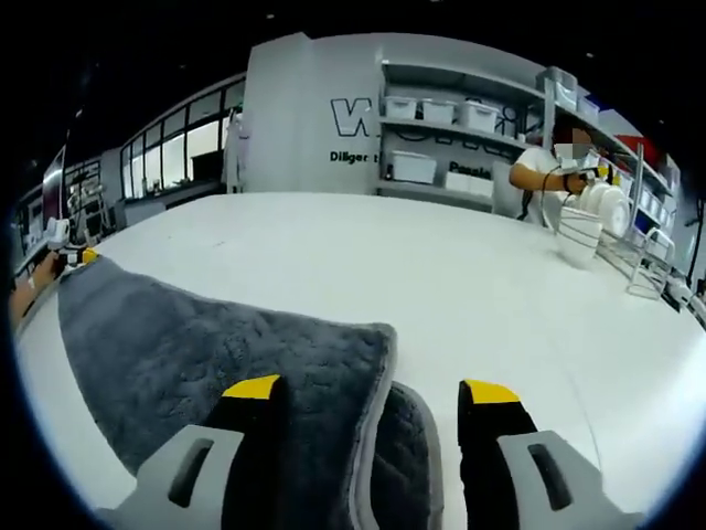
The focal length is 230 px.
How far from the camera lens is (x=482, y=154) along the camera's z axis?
6.592 feet

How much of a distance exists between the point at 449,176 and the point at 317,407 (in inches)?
82.35

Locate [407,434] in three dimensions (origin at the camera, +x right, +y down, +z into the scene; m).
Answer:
(0.023, 0.087, 0.105)

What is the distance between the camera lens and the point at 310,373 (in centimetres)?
14.0

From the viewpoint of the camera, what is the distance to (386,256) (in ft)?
1.120

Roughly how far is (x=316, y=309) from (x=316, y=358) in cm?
7.1

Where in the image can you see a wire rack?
[651, 265]

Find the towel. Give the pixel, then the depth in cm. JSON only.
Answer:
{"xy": [189, 352], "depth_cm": 13.6}

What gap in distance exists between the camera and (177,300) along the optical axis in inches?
7.50

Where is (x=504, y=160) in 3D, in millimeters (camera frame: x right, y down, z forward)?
(1489, -1243, 1977)

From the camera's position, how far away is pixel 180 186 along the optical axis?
1.842m

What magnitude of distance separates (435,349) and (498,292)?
14.7cm

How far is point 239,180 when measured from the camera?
2.276m

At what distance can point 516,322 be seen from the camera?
0.209 m

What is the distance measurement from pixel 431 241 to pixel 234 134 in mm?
2671

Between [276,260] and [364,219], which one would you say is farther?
[364,219]

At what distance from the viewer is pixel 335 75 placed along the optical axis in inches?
73.05

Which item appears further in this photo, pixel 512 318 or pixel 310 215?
pixel 310 215

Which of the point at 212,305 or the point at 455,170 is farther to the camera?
the point at 455,170
